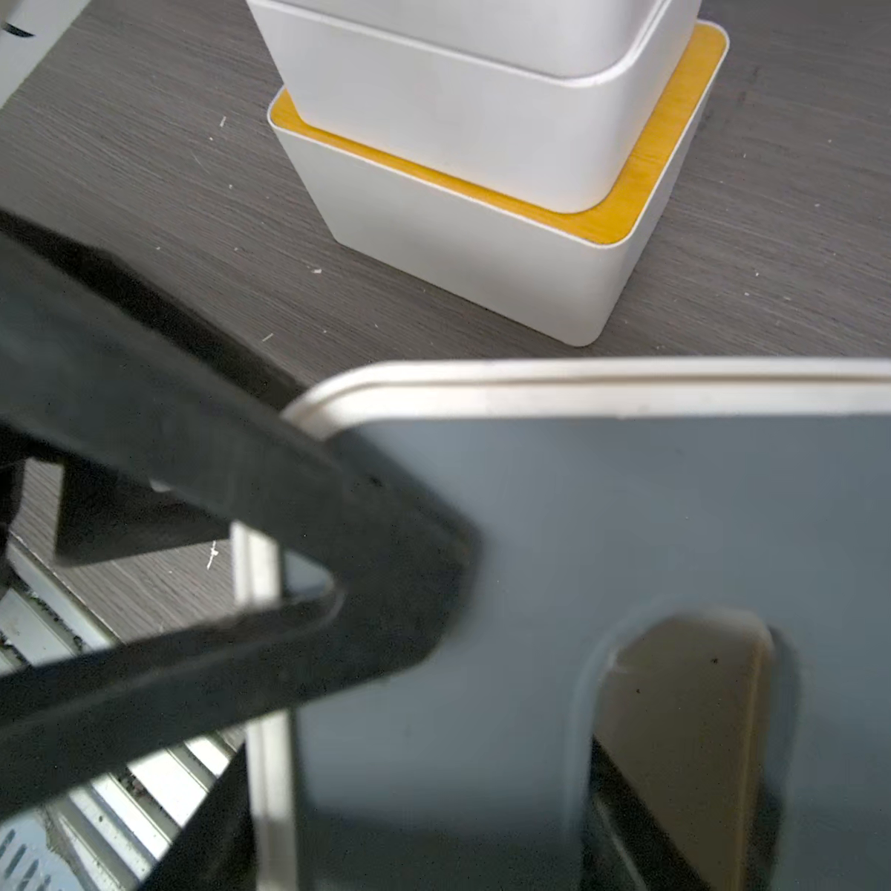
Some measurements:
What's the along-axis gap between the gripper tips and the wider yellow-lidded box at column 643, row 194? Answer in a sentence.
Ignoring sideways offset, the wider yellow-lidded box at column 643, row 194 is ahead of the fingertips along the gripper's pointing direction by 7 in.
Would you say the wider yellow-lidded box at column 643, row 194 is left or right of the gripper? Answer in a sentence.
To grasp the wider yellow-lidded box at column 643, row 194, the jaws have to slide right.
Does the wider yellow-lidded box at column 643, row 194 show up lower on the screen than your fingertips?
No.
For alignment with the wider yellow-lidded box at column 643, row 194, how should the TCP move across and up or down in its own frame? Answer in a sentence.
It's 3 in right and 3 in up in the gripper's frame.
